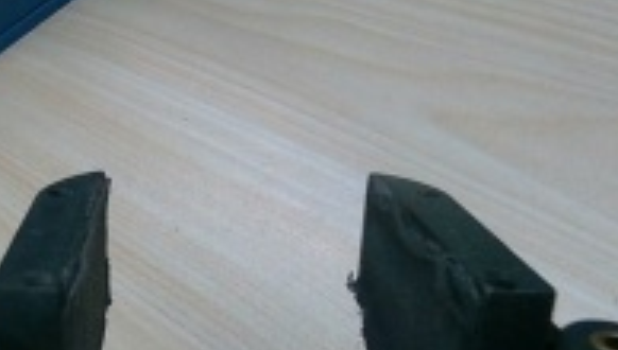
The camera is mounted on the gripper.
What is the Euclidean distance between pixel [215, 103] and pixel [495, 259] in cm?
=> 17.4 cm
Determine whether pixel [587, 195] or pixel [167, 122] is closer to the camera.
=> pixel [587, 195]
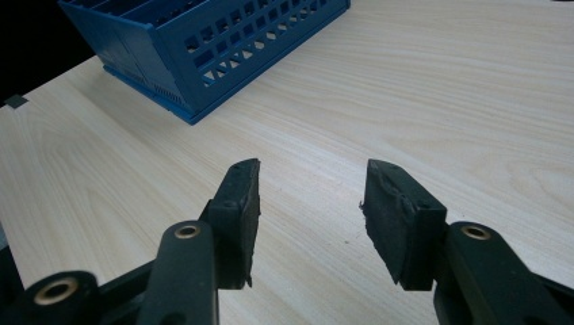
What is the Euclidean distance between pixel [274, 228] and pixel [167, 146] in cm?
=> 14.3 cm
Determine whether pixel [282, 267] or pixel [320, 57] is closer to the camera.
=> pixel [282, 267]
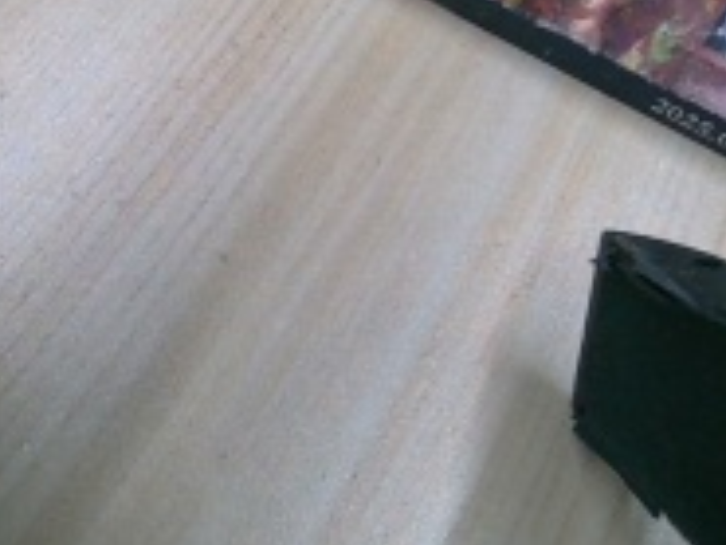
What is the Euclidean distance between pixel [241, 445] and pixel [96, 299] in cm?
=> 2.5 cm
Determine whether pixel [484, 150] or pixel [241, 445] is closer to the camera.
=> pixel [241, 445]
